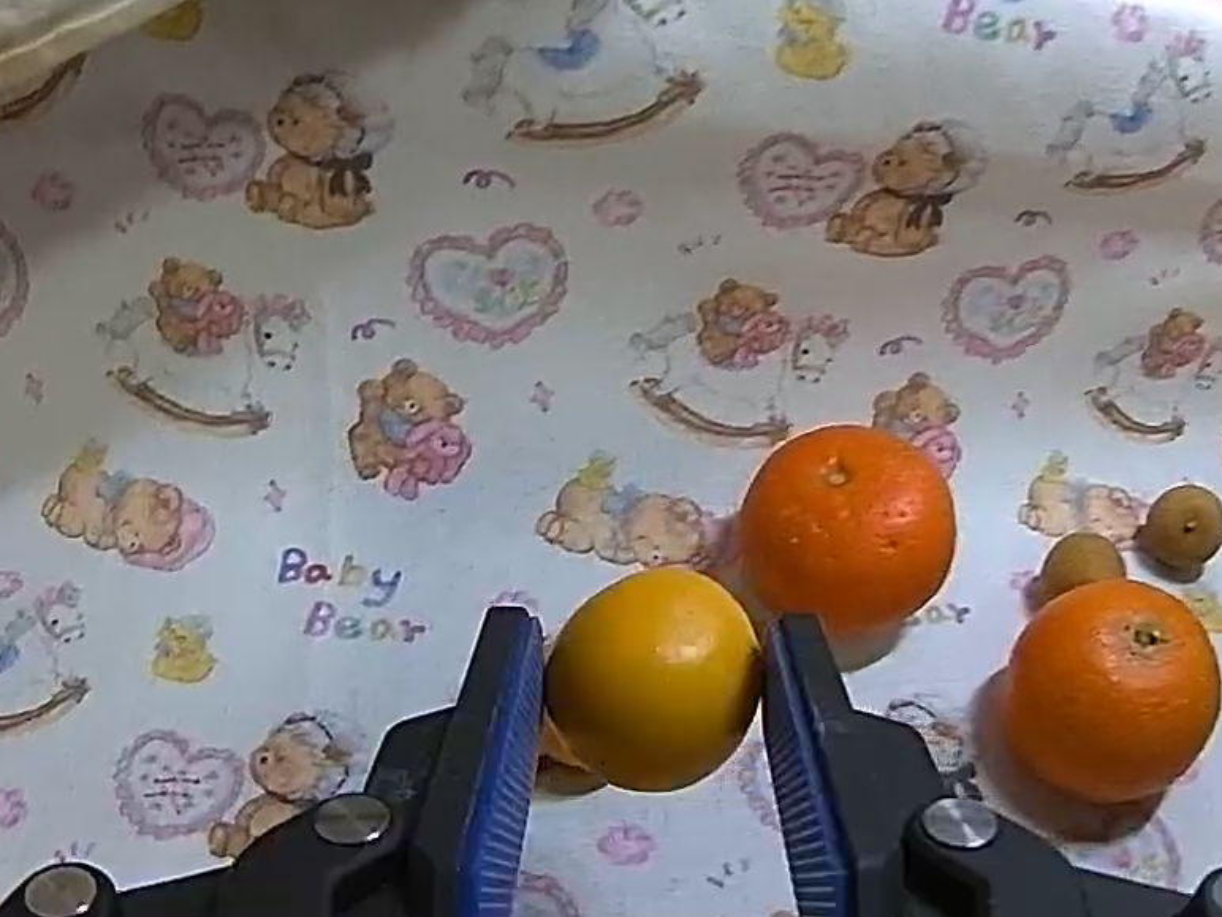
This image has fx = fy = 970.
Give the horizontal direction the printed cloth near (43, 498) has to move in to be centred in the image. Answer: Right.
Looking at the picture, would you say the printed cloth near (43, 498) is left or right of the large yellow fruit near (659, 661)? Answer: Left.
Would the large yellow fruit near (659, 661) turn out too wide for fingers spreading to 10 mm? Answer yes or no. Answer: Yes.
is the large yellow fruit near (659, 661) farther from the camera than the printed cloth near (43, 498) or closer? one word please Answer: Closer.
